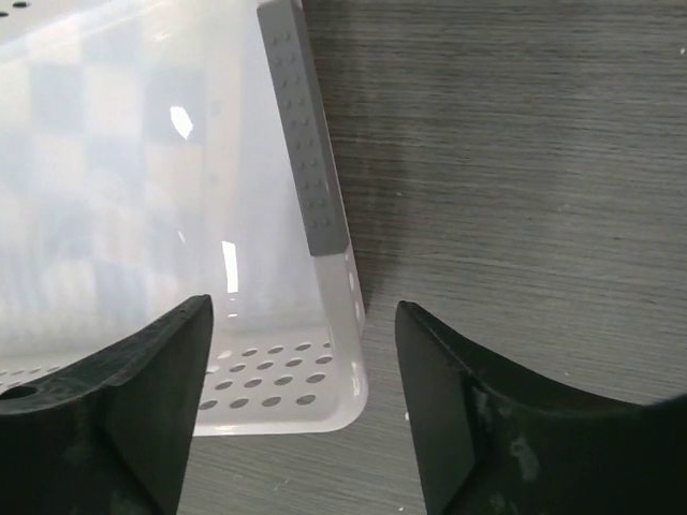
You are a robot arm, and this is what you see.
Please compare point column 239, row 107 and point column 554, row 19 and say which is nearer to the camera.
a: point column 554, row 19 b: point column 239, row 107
a: point column 554, row 19
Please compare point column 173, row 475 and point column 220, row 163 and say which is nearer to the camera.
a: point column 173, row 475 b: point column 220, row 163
a: point column 173, row 475
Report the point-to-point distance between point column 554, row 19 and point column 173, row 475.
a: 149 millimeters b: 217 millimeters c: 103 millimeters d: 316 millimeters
b: 217 millimeters
